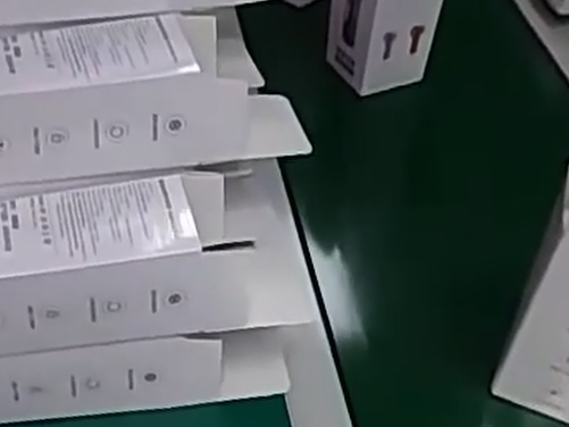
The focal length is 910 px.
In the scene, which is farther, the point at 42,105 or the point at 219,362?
the point at 219,362

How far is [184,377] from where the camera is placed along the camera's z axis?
62.7cm

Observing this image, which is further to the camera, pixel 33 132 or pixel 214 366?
pixel 214 366

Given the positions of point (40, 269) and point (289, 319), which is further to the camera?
point (289, 319)

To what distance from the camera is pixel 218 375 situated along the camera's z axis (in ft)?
2.081

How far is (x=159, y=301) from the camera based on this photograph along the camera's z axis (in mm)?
579

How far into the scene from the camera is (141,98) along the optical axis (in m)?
0.578

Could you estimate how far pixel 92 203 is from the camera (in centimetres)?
58.7

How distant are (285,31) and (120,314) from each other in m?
0.608

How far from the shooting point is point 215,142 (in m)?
0.612

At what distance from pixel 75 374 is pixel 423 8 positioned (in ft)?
1.558

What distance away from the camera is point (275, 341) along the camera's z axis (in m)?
0.630

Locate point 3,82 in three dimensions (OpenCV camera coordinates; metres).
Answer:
(-0.176, -0.083, 0.554)

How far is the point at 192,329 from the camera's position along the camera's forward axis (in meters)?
0.602

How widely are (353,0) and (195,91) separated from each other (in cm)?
33.4

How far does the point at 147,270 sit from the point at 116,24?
0.575 feet

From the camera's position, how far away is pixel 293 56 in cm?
117.0

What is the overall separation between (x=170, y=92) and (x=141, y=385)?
0.667 ft

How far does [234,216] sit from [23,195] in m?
0.183

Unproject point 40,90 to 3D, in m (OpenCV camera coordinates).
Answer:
(-0.152, -0.077, 0.552)

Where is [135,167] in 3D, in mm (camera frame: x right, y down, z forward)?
(-100, -31, 606)
